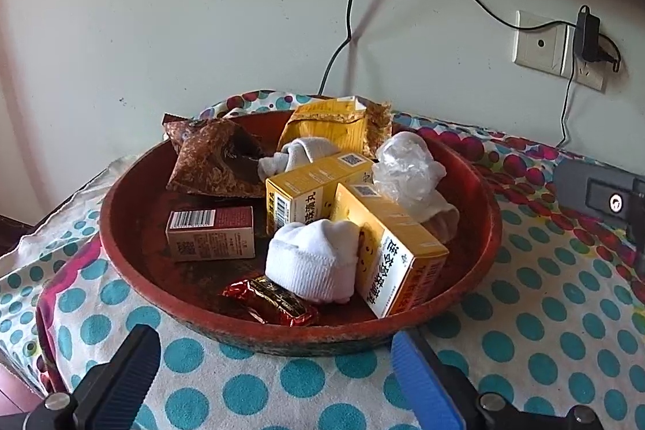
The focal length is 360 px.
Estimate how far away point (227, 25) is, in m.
0.535
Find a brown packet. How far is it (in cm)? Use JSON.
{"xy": [218, 160], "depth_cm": 28.4}
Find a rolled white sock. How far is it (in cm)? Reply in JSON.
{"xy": [310, 265], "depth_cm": 19.6}
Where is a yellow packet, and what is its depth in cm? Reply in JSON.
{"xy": [327, 126], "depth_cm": 33.6}
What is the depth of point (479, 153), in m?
0.385
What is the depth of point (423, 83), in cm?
48.6
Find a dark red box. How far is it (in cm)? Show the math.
Position in the image: (212, 232)
Edges: (166, 237), (254, 232)
Size in pixels = √((254 − 166)² + (237 − 232)²) = 88 px
Actual size ≈ 6.4 cm
Distance = focal length × actual size ÷ size in pixels = 360 × 6.4 ÷ 88 = 26.2 cm
